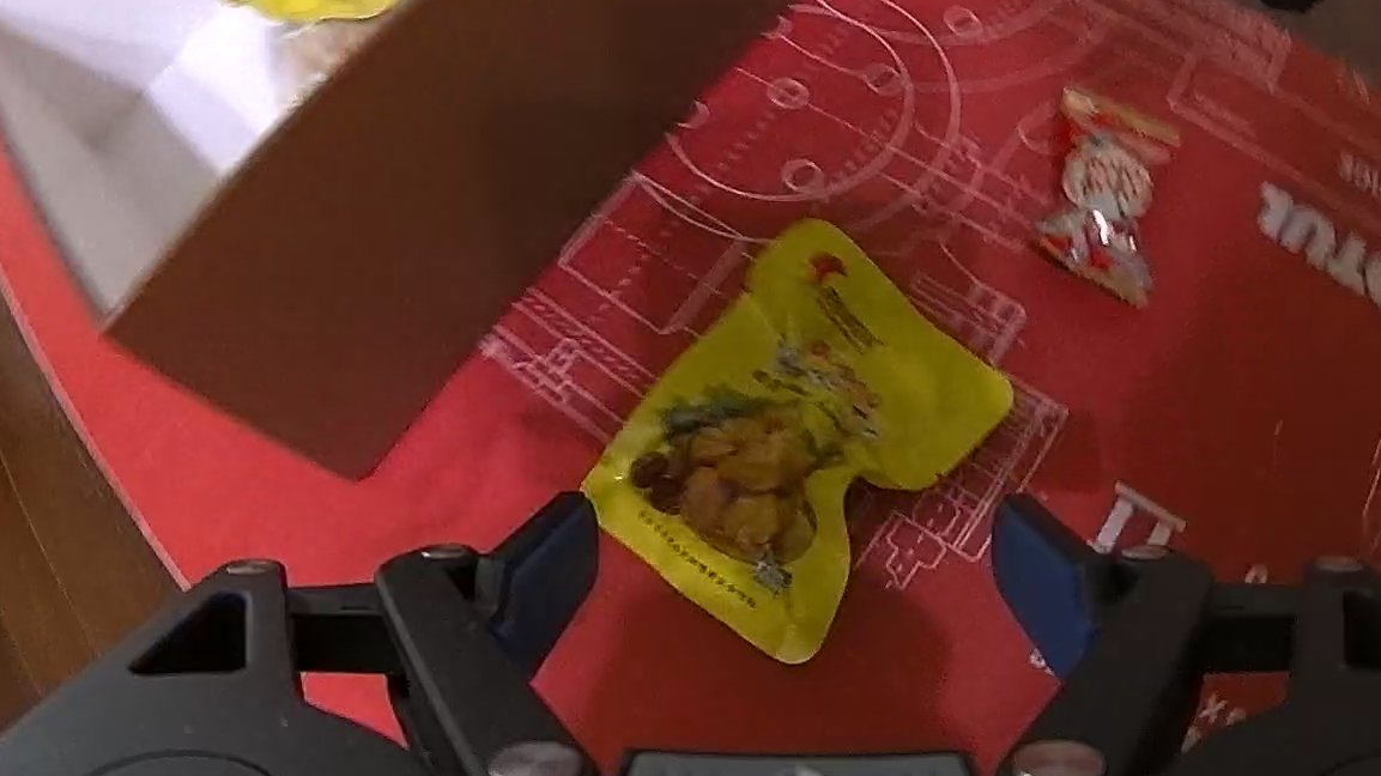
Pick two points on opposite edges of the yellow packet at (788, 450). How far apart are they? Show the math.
Real size: about 10.2 cm
Endpoints: (678, 588), (907, 302)
Apparent size = sqrt((907 - 678)^2 + (588 - 302)^2) = 366 px
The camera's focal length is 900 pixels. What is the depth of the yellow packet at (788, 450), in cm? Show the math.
Depth = focal length * real size / apparent size = 900 * 10.2 / 366 = 25.1 cm
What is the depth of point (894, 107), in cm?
29.6
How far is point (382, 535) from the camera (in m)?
0.243
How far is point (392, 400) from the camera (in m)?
0.241
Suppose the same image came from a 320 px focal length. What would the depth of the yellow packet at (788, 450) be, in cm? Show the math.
Depth = focal length * real size / apparent size = 320 * 10.2 / 366 = 8.9 cm
